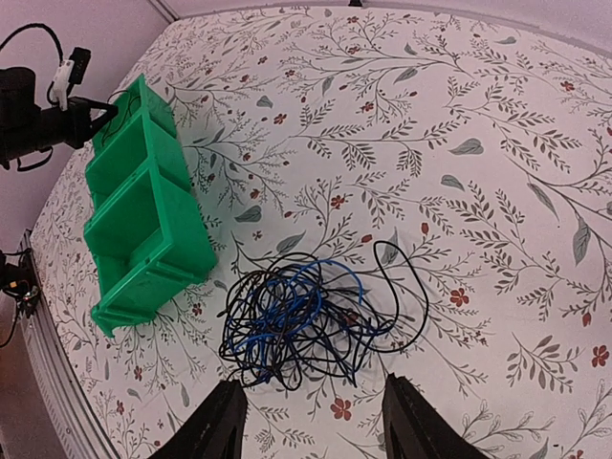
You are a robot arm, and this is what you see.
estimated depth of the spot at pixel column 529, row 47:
27 centimetres
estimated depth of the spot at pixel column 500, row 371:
19 centimetres
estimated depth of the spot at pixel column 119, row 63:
72 centimetres
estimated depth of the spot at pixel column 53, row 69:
58 centimetres
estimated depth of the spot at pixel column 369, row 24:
38 centimetres
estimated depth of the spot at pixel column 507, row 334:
20 centimetres
